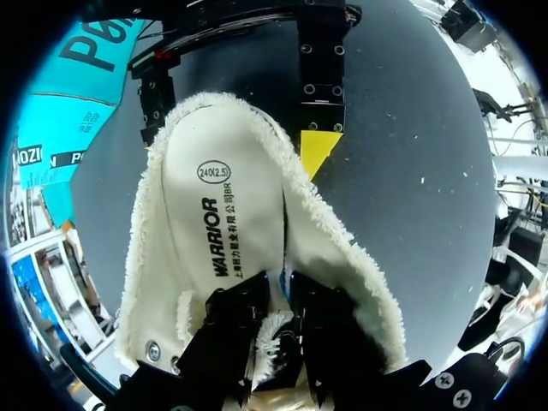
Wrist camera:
Prompt: At what distance from the camera does the insole located at (223, 206) appear?
Response: About 9.0 centimetres

Prompt: How far apart are the surface at (179, 126) and the insole located at (223, 206) in real space, point to point?
Response: About 4.9 centimetres

Prompt: From where this photo was taken, how far away is the surface at (232, 144)?
Response: About 8.0 centimetres

Prompt: How far off is the surface at (218, 234) from whoever took this picture?
Response: About 9.4 centimetres

Prompt: Is the surface at (179, 126) more in the foreground than the surface at (255, 253)?
Response: Yes

Prompt: What depth does the camera see the surface at (251, 180) at?
Response: About 8.6 centimetres

Prompt: From this vantage point, how far off is the surface at (247, 99)?
Response: About 10.2 centimetres

